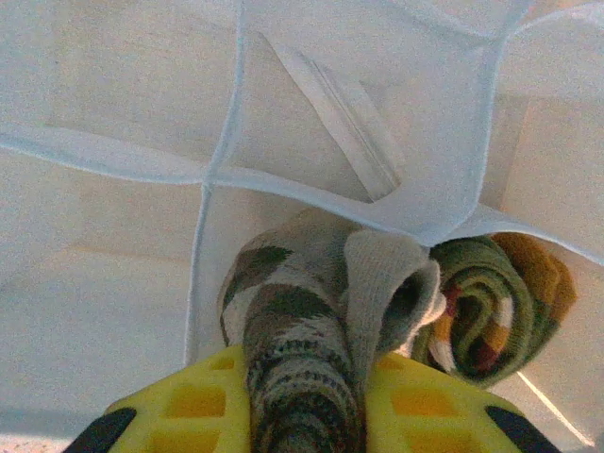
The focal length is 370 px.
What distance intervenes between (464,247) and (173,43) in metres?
0.153

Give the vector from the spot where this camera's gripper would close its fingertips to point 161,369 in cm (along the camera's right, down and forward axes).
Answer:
(-5.1, 1.4, 3.6)

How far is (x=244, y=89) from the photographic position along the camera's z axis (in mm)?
176

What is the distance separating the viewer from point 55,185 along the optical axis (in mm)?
175

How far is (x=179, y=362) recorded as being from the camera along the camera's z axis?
134 millimetres

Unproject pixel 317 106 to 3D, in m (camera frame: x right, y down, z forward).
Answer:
(0.007, -0.060, 0.180)

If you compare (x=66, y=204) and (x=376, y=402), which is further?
(x=66, y=204)

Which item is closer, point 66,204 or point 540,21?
point 540,21

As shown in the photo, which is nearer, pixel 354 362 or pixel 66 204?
pixel 354 362

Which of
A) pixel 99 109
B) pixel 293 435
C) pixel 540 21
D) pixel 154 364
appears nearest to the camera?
pixel 293 435

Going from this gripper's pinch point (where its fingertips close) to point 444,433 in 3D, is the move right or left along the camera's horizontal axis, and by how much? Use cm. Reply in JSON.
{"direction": "right", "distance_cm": 2.1}

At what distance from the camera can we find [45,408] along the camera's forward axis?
104 millimetres

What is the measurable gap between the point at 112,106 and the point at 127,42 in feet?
0.096

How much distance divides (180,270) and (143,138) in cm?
6.8

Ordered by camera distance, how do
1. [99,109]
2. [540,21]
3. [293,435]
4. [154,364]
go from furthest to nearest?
[99,109] > [154,364] > [540,21] > [293,435]

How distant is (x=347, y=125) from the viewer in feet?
0.596

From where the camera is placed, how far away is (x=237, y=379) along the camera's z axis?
0.073m

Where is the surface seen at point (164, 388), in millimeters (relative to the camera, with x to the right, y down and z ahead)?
(-27, 30, 70)

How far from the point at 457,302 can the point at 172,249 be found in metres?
0.141

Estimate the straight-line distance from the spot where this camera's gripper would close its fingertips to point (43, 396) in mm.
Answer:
80

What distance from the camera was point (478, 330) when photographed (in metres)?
0.117

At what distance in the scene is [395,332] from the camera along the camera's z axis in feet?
0.265

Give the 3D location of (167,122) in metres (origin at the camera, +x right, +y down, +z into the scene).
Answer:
(-0.065, -0.052, 0.177)

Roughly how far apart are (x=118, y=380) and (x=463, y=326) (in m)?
0.114

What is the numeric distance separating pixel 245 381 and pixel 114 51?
0.541 feet

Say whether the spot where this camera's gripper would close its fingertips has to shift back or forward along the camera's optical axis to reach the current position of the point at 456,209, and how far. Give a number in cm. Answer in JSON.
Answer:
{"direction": "forward", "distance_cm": 2.3}

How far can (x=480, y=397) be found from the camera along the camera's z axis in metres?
0.066
